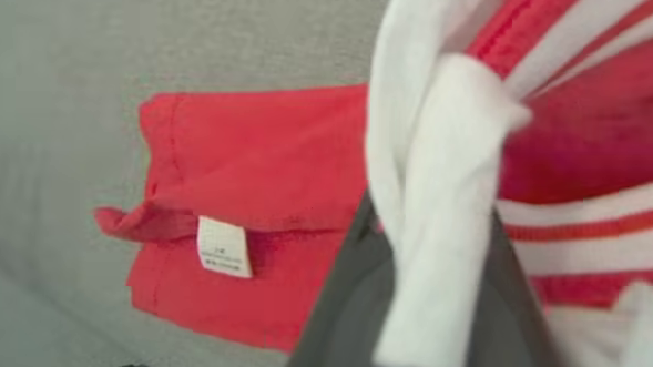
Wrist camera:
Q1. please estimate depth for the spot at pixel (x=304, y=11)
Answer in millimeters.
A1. Approximately 279mm

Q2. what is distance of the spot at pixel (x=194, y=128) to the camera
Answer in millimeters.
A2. Approximately 281mm

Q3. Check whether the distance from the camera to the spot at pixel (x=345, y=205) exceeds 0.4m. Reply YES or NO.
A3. NO

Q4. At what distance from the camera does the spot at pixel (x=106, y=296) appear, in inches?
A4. Approximately 13.1in

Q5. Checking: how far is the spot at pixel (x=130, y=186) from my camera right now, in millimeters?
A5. Approximately 325mm

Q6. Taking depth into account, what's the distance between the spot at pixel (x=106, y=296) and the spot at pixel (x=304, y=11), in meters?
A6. Approximately 0.193m

